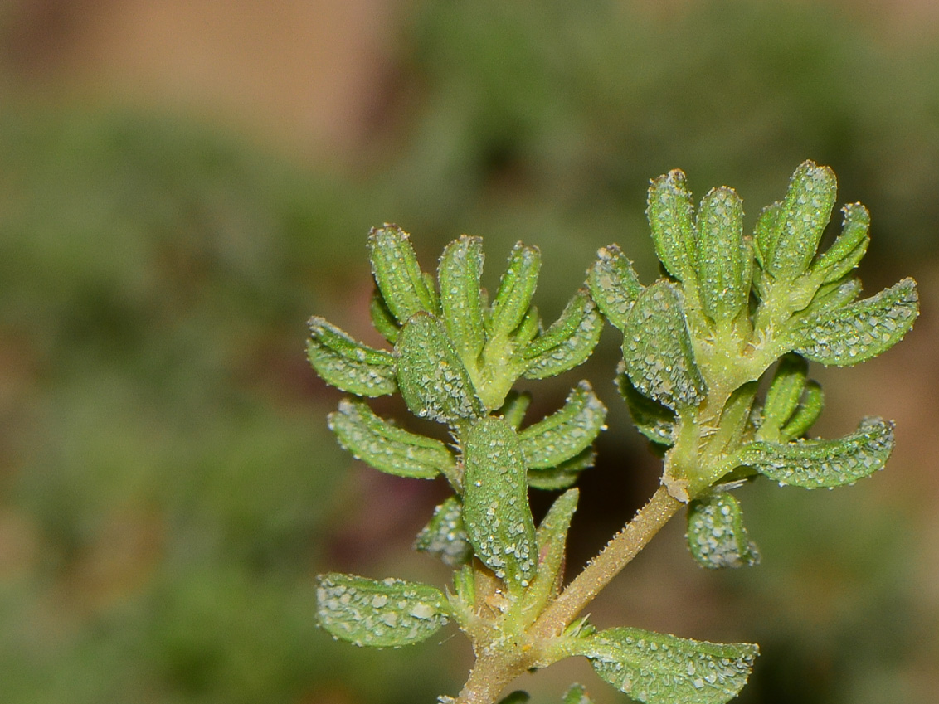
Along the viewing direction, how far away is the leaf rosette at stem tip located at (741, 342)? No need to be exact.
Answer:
around 5 cm
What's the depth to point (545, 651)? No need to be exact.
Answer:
around 5 cm
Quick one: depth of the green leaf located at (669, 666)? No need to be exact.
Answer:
around 5 cm
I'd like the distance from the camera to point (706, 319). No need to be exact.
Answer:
around 5 cm
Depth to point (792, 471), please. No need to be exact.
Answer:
around 5 cm
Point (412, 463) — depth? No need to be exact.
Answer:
around 6 cm
